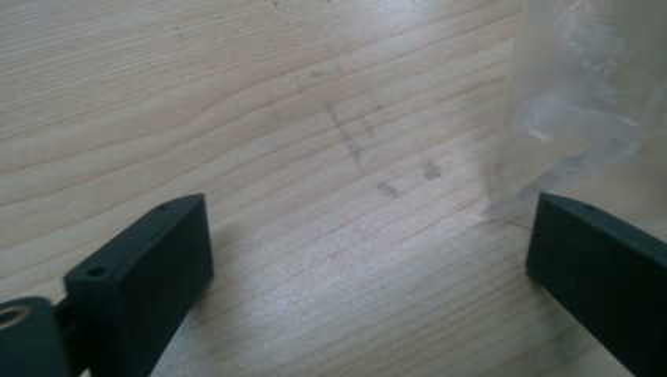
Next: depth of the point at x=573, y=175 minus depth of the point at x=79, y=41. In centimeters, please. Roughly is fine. -3
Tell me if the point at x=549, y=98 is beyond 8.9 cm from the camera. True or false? true
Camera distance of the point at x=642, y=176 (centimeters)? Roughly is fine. 12
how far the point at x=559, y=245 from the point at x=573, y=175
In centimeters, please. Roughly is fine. 4
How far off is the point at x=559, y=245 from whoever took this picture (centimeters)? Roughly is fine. 8
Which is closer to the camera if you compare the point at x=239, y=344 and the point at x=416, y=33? point at x=239, y=344
